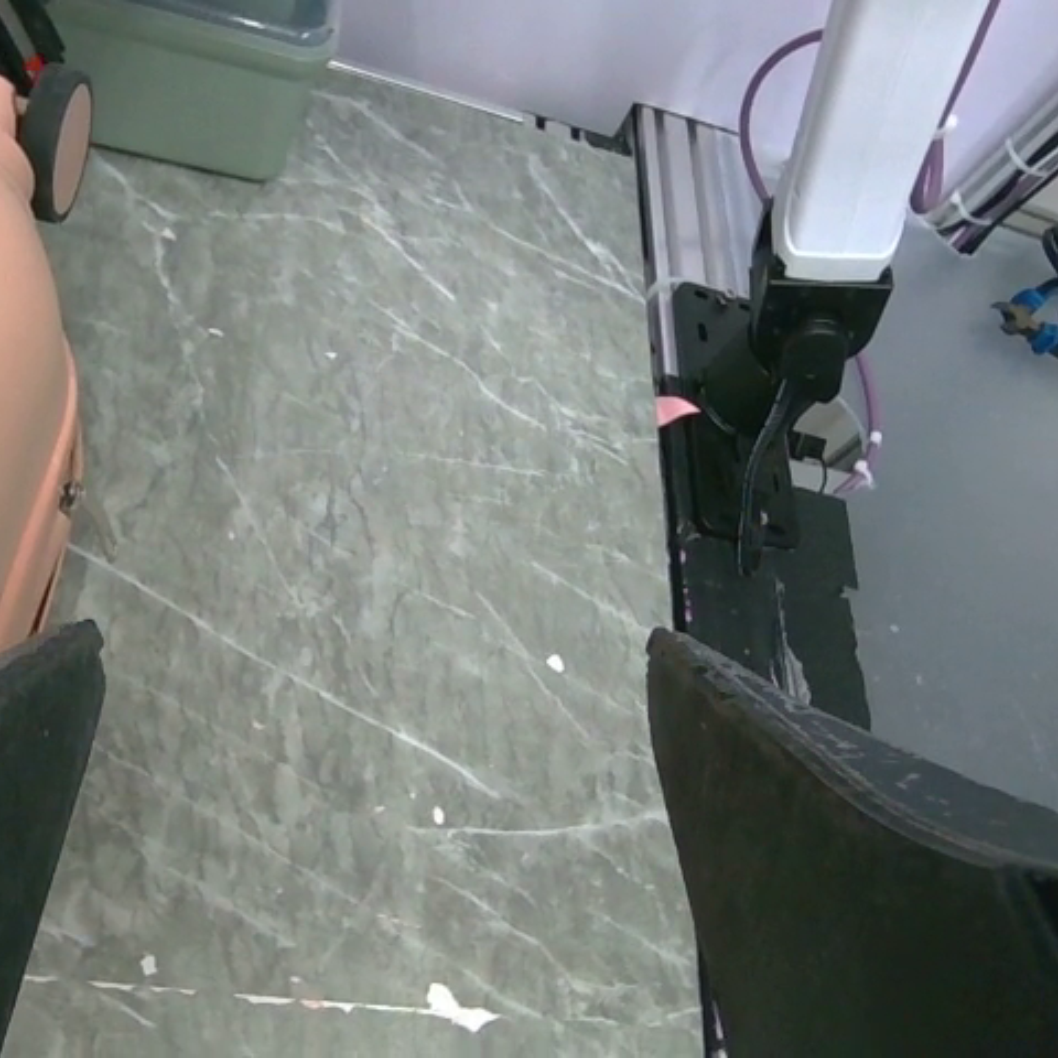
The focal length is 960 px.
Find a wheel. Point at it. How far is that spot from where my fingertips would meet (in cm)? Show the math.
Where the fingertips would meet: at (368, 647), depth ≈ 14.9 cm
Wheel: at (56, 120), depth ≈ 31.9 cm
Forward = object depth − fingertip depth = 31.9 − 14.9 = 17.0 cm
Right of the fingertips ≈ -11.3 cm
Down from the fingertips ≈ -15.8 cm
Straight-line distance = √(forward² + right² + down²) = √(17.0² + (-11.3)² + (-15.8)²) = 25.8 cm
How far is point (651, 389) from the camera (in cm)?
62.0
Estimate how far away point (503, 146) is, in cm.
69.2
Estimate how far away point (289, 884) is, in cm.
41.7
